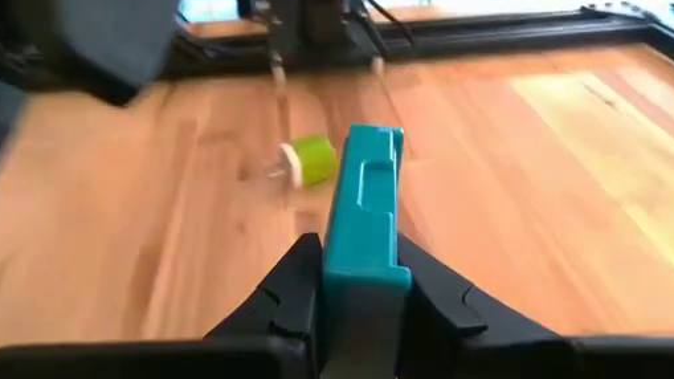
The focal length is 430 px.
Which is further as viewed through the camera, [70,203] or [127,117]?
[127,117]

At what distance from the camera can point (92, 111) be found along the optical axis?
41.5cm

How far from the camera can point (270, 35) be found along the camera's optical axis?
47.3 centimetres

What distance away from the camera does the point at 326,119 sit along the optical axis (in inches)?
15.44

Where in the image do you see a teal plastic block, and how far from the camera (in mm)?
(358, 248), 80 mm

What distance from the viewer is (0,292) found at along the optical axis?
255 mm

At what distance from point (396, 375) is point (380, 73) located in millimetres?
404

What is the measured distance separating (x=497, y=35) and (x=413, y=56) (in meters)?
0.102

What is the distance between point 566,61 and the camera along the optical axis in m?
0.465

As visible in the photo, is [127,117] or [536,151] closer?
[536,151]

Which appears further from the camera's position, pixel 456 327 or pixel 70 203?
pixel 70 203

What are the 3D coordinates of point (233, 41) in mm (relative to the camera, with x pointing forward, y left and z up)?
(490, 121, 173)

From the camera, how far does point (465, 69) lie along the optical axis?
45.9cm

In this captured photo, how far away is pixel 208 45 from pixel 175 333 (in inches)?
13.32

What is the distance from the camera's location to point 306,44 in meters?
0.458

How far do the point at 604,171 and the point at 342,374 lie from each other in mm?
317

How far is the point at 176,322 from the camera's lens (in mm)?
239

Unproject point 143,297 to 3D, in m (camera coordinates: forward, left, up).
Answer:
(0.251, 0.115, -0.064)
